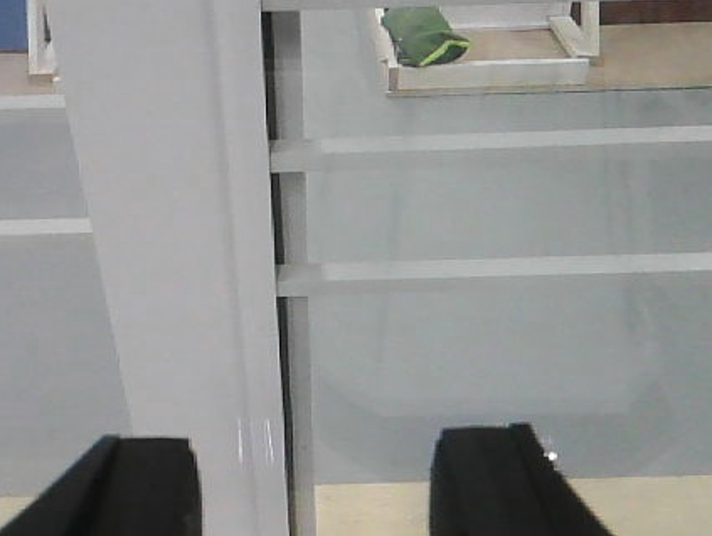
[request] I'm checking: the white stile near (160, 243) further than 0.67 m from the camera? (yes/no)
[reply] no
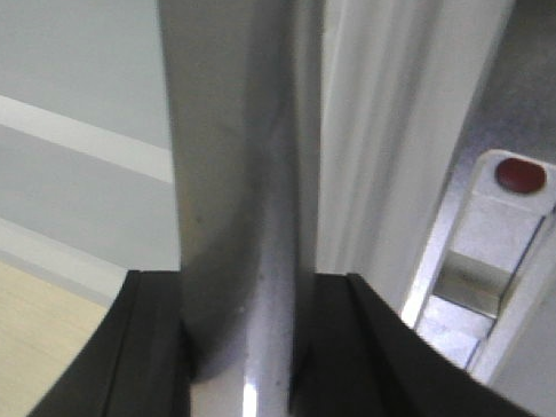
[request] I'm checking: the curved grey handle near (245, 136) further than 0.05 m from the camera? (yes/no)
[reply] yes
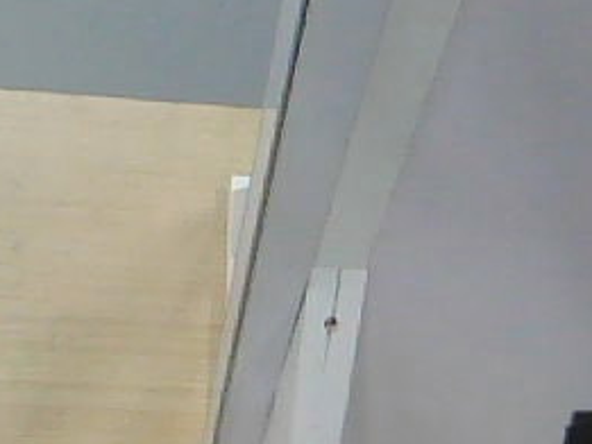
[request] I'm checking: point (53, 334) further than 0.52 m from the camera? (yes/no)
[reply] yes
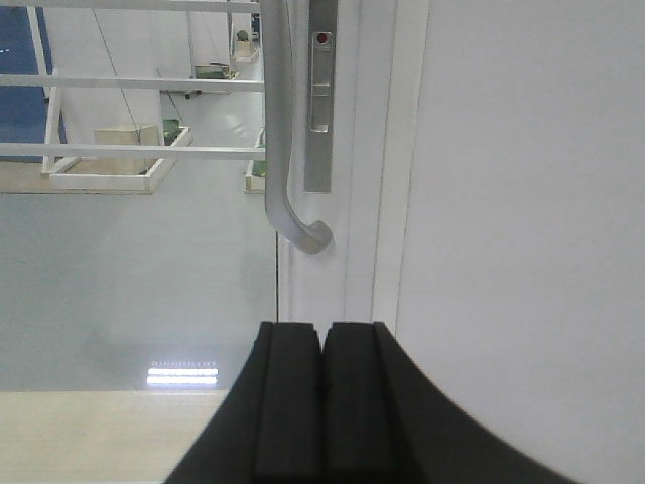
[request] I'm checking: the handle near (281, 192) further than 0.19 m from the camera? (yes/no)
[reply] yes
